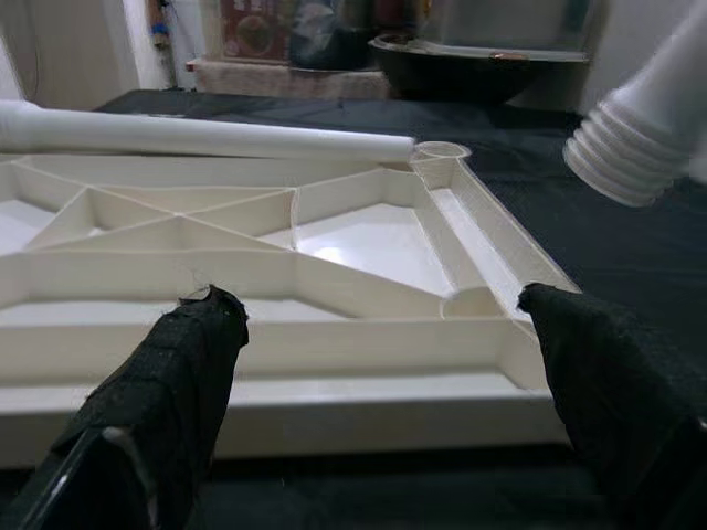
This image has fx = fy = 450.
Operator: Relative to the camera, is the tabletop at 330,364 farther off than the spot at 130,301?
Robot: nope
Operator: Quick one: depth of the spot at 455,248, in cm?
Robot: 24.9 cm
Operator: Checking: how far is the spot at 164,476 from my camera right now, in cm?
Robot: 6.4 cm
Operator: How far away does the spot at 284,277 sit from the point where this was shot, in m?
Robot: 0.222 m
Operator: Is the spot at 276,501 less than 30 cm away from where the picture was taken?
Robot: yep
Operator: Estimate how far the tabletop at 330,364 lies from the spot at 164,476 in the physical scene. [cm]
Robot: 11.2 cm
